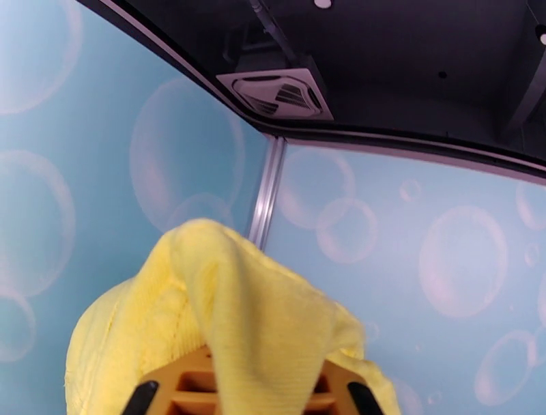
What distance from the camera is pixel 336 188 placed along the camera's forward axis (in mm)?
615

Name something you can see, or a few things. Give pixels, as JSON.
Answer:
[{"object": "trousers", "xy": [259, 321]}]

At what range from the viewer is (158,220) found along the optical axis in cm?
41.9

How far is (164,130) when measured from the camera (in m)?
0.412

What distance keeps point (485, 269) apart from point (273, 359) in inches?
23.19

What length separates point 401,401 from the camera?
1.463 ft

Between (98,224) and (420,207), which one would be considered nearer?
(98,224)

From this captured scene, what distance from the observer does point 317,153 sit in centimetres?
64.8

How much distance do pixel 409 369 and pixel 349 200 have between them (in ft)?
1.309

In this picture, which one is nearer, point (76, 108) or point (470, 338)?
point (76, 108)

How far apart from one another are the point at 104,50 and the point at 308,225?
0.527m

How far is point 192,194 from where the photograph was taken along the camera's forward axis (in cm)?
47.4

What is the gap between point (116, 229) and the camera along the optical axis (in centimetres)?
35.9

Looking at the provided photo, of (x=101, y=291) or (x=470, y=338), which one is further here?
(x=470, y=338)

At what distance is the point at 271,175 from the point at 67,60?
0.492m

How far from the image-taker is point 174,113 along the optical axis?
42.3 cm

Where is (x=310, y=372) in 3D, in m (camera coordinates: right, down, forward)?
(0.014, 0.043, 0.065)

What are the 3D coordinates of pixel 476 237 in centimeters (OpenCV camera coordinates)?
(44.8, 5.5, 44.7)
